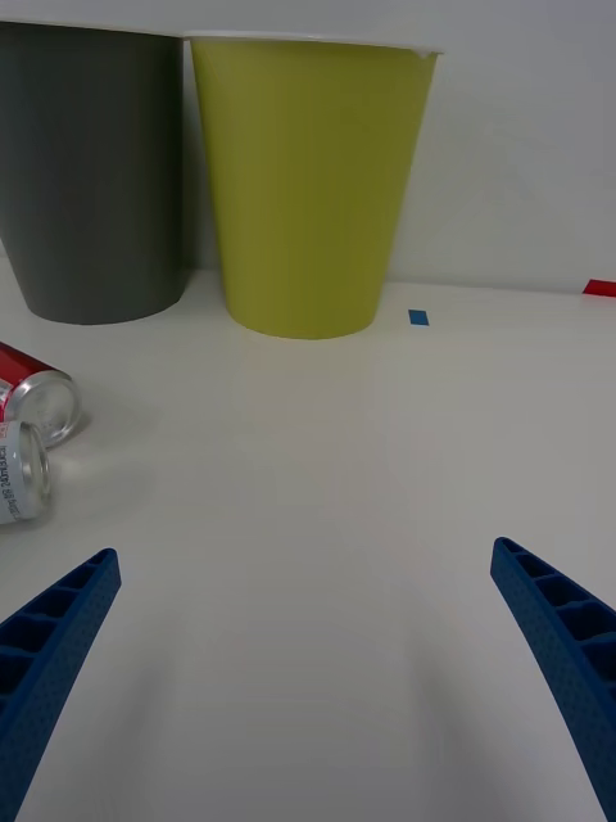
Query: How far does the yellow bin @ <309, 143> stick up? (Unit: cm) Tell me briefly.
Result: It's 22.3 centimetres tall.
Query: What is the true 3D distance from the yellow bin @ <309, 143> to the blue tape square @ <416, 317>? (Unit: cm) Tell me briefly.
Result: The distance is about 22.1 centimetres.
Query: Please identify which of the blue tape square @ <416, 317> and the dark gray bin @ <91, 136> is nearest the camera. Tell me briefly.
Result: That would be the dark gray bin.
